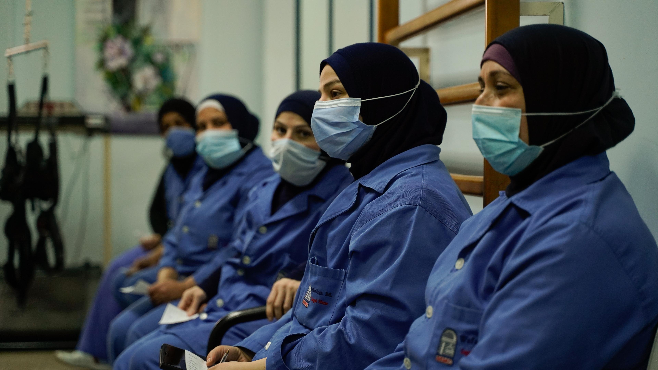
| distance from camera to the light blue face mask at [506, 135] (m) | 1.3 |
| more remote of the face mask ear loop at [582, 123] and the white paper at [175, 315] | white paper |
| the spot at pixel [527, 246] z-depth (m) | 1.3 |
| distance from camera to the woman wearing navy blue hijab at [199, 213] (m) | 2.4 |
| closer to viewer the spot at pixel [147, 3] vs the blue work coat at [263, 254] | blue work coat at [263, 254] |
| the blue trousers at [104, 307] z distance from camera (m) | 2.7 |
